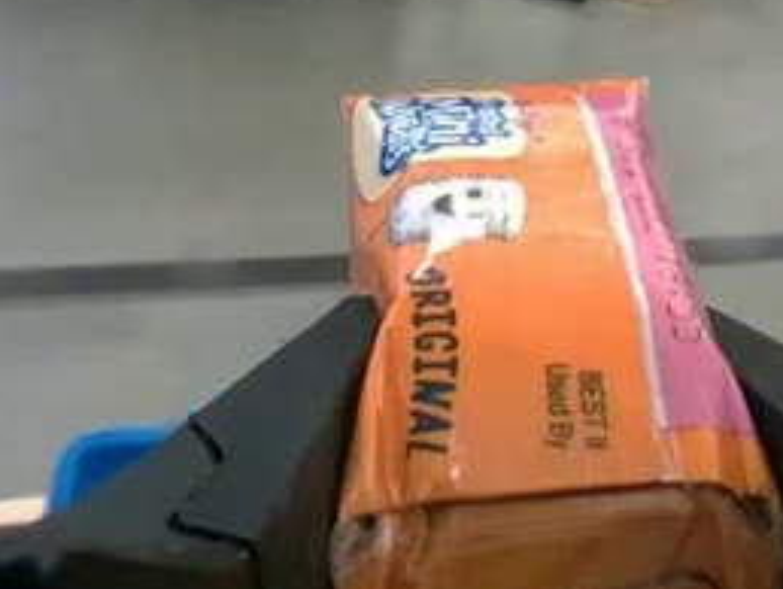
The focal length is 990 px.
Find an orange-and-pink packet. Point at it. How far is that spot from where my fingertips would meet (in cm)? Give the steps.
Where the fingertips would meet: pixel (530, 341), depth ≈ 11.0 cm
Orange-and-pink packet: pixel (523, 344), depth ≈ 8.4 cm
Ahead = object depth - fingertip depth = 8.4 - 11.0 = -2.6 cm
Right of the fingertips ≈ -0.3 cm
Down from the fingertips ≈ -0.4 cm
Distance = √(ahead² + right² + down²) = √((-2.6)² + (-0.3)² + (-0.4)²) = 2.6 cm
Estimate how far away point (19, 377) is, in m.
1.356
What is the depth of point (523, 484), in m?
0.074
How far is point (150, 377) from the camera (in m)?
1.384
